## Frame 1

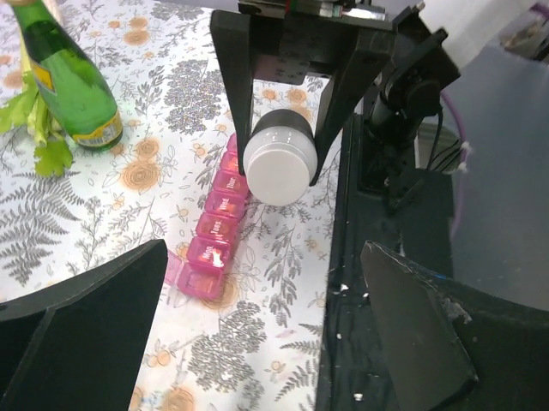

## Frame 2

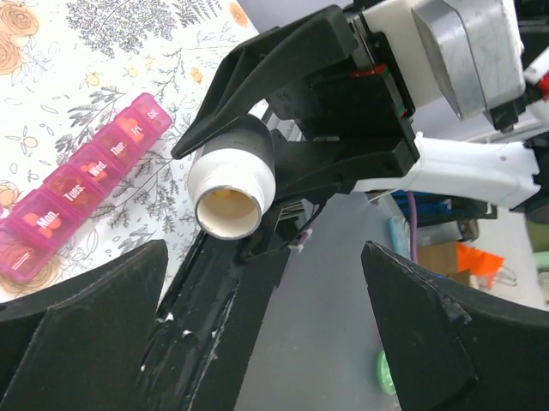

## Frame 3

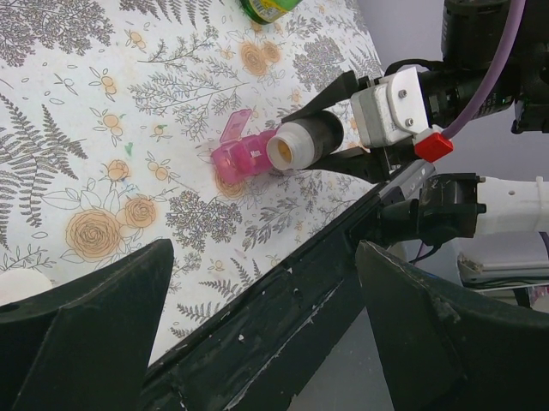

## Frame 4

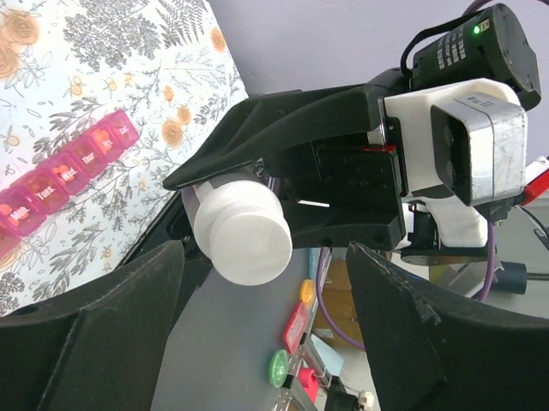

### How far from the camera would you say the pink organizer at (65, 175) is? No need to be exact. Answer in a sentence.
The distance between the lens and the pink organizer at (65, 175) is 32 centimetres.

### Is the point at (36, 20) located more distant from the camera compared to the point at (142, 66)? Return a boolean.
false

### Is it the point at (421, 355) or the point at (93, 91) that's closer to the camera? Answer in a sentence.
Between the point at (421, 355) and the point at (93, 91), the one that comes first in depth is the point at (421, 355).

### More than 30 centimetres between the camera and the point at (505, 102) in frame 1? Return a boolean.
true

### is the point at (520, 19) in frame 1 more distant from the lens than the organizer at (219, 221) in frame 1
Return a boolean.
true

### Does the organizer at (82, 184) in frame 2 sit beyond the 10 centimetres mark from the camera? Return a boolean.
true

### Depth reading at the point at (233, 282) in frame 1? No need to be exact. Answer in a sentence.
The point at (233, 282) in frame 1 has a depth from the camera of 34 centimetres.

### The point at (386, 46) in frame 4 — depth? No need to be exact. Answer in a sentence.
In camera coordinates, the point at (386, 46) in frame 4 has a depth of 56 centimetres.

